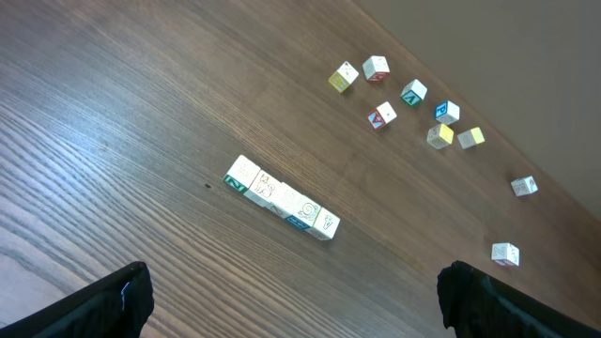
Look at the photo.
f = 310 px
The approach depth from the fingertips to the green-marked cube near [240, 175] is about 0.240 metres.
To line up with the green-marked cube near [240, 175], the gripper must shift left.
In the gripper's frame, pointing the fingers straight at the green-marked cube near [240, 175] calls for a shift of 0.069 metres left and 0.087 metres down.
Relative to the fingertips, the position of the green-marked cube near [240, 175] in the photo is higher.
